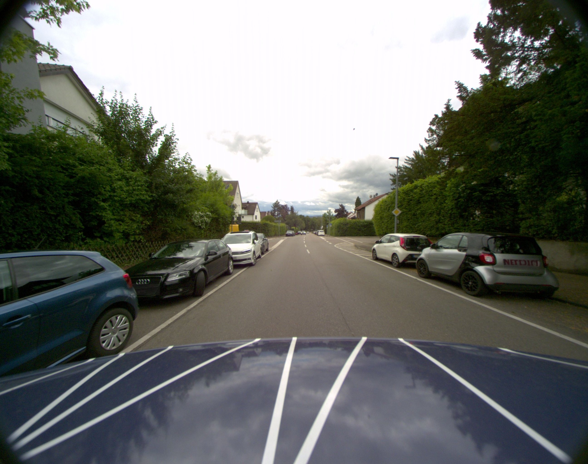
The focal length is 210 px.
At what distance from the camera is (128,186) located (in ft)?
22.9

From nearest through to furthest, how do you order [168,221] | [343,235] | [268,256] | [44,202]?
1. [44,202]
2. [168,221]
3. [268,256]
4. [343,235]

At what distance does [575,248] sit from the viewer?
6.45 meters

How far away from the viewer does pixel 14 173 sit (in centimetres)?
425

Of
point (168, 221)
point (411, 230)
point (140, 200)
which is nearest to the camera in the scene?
point (140, 200)

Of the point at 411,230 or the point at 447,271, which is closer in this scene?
the point at 447,271

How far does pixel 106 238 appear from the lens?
24.8 ft

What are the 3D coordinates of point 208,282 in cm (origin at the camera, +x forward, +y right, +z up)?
(570, -240, -133)

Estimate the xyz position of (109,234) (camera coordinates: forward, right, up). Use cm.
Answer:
(665, -598, 1)

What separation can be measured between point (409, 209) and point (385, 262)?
6317 mm

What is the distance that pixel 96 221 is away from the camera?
6.44 m

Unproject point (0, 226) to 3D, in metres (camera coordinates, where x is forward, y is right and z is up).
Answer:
(4.24, -6.06, 0.15)

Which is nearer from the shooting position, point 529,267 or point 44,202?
point 529,267

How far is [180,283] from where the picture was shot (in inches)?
185

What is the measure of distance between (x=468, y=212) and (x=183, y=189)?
13493 mm

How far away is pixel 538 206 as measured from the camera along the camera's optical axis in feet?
24.4

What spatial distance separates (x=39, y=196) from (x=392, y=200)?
19018 mm

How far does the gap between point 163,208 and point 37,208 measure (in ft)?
13.8

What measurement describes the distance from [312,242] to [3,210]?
2387cm

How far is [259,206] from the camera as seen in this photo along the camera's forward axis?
77392 mm

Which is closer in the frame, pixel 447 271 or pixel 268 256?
pixel 447 271

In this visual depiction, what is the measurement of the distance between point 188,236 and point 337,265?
321 inches

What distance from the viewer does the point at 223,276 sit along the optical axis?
709cm
